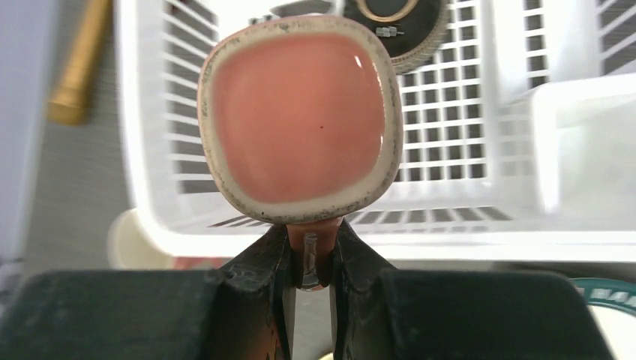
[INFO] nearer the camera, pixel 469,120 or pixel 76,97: Pixel 469,120.
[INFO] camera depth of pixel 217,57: 0.090 metres.
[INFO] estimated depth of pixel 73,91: 0.459 metres.
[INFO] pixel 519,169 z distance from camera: 0.263 metres.
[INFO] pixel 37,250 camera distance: 0.523 metres.
